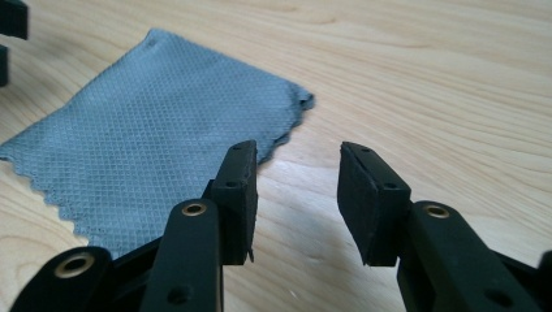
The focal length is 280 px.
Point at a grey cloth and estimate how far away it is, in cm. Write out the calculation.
Pixel: (121, 155)
Opposite edges: (60, 208), (247, 65)
Size in pixels = √((247 - 60)² + (208 - 65)²) = 235 px
Actual size ≈ 12.9 cm
Distance = focal length · actual size / size in pixels = 280 · 12.9 / 235 = 15.4 cm
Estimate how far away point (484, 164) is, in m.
0.131
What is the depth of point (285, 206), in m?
0.129
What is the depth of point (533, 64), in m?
0.162
